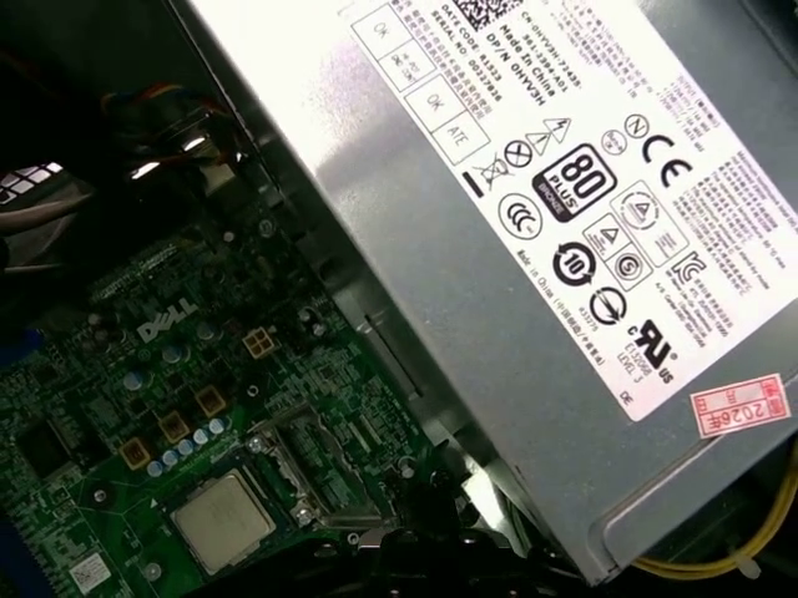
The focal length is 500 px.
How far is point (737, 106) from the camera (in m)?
0.080
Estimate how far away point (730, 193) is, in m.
0.079
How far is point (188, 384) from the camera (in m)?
0.210
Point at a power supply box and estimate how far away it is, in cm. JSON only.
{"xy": [524, 249], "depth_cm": 7.7}
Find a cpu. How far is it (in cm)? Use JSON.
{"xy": [226, 521], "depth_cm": 20.0}
